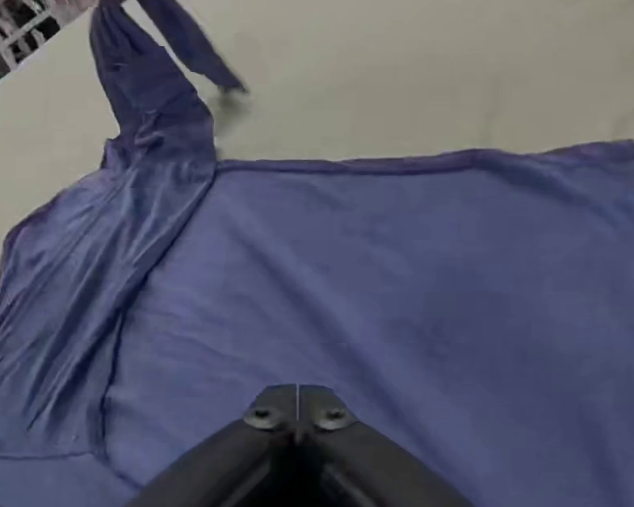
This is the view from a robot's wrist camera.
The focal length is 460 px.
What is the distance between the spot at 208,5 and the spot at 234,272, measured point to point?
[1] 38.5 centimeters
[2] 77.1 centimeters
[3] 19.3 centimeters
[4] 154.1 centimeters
[2]
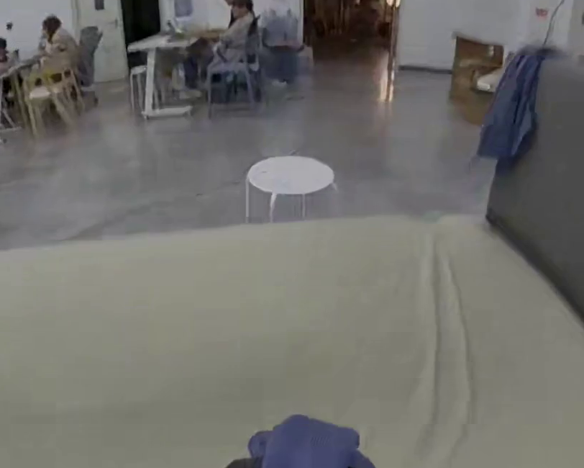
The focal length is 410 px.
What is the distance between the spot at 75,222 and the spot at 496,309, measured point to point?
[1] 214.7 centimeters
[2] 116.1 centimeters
[1]
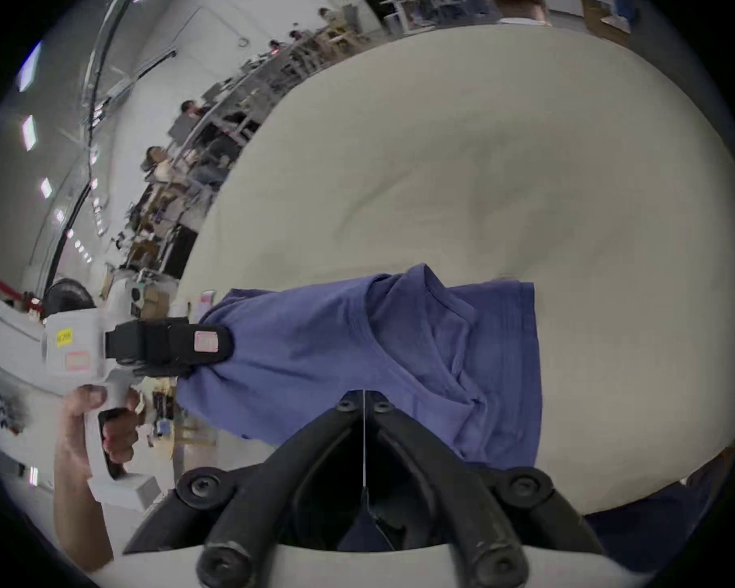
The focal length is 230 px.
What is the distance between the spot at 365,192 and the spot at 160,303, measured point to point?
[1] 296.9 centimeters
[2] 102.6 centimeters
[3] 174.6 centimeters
[1]
